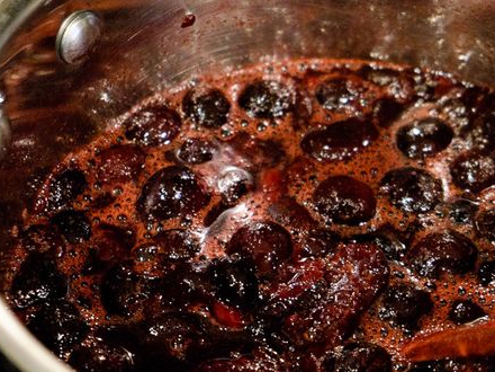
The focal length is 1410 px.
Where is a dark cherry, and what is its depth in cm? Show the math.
Position in the image: (340, 140)
Edge pixels: (303, 149), (376, 130)
Apparent size = sqrt((376 - 303)**2 + (149 - 130)**2) = 75 px
Real size ~ 2.2 cm
Distance from the camera = focal length * real size / apparent size = 1410 * 2.2 / 75 = 41.4 cm
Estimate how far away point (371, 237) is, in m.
0.385
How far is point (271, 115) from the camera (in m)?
0.420
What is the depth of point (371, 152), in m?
0.409
